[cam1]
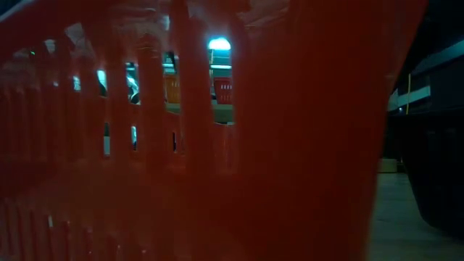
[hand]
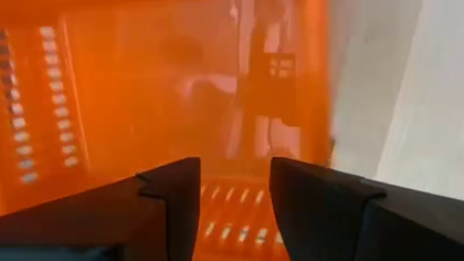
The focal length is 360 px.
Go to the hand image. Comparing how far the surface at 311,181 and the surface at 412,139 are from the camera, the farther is the surface at 412,139.
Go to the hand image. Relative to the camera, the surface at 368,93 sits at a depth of 30.9 cm.
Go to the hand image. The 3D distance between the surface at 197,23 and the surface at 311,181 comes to 22.8 cm.
